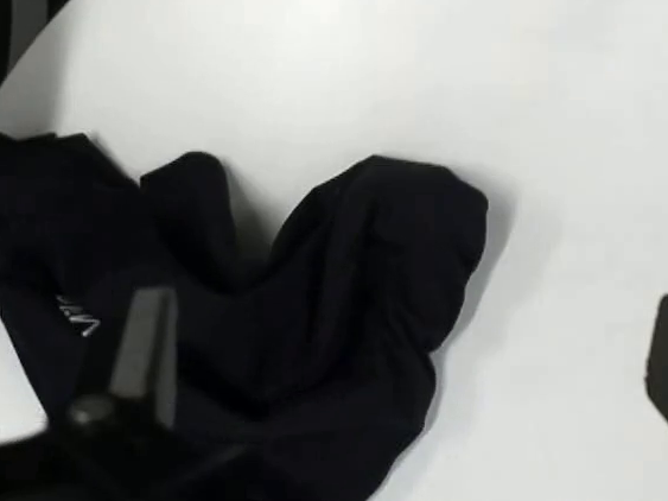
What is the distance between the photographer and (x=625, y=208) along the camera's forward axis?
0.590 meters

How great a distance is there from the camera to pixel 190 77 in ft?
2.072

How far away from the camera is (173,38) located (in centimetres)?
62.7

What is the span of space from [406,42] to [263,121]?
115mm

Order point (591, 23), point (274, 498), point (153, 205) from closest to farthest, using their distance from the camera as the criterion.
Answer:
point (274, 498) < point (591, 23) < point (153, 205)

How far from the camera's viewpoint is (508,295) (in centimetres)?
61.8

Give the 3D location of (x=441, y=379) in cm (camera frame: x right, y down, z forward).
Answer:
(7.6, 9.2, 64.0)

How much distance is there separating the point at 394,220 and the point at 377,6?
0.146 meters

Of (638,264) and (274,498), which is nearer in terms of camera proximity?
(274,498)

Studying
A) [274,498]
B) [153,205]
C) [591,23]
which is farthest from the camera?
[153,205]

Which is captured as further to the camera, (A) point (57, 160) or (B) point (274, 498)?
(A) point (57, 160)

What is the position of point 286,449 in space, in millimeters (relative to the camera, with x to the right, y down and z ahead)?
(-35, 142, 627)

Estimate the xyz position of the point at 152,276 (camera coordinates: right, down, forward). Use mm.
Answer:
(-120, 17, 568)

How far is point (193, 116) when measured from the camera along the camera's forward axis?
637 mm

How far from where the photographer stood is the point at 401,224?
0.595 metres

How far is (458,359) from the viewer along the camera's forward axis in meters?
0.634

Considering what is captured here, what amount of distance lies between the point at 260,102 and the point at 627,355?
12.01 inches

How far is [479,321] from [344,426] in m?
0.121

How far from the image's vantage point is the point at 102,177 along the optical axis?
24.85 inches

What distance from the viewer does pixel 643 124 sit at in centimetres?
57.6

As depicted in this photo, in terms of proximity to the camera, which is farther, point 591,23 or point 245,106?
point 245,106

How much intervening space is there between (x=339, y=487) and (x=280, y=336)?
134mm

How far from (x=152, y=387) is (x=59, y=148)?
0.549m
